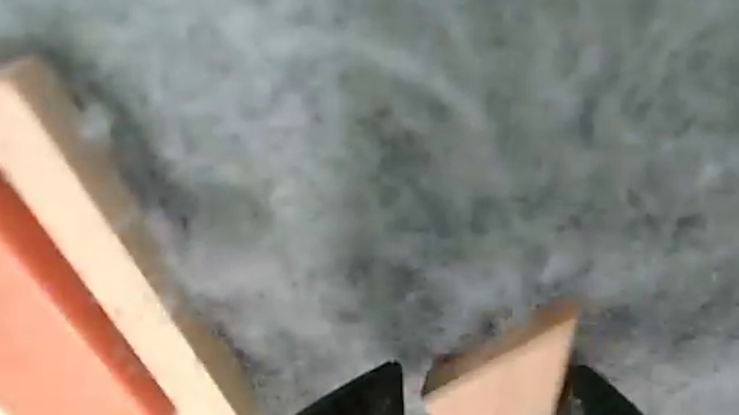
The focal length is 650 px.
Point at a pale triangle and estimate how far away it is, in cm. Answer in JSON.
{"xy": [508, 402], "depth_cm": 11.3}
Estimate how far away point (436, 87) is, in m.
0.092
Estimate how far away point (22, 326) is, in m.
0.104
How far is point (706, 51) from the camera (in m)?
0.089
